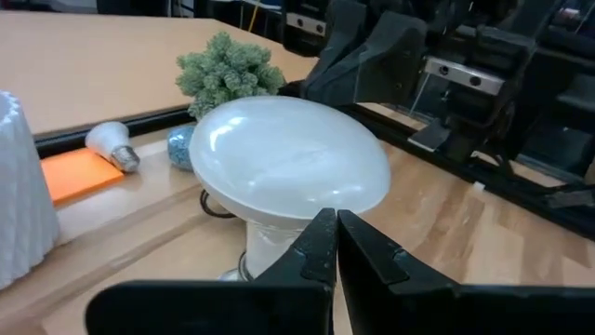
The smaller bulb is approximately 0.063 m in width.
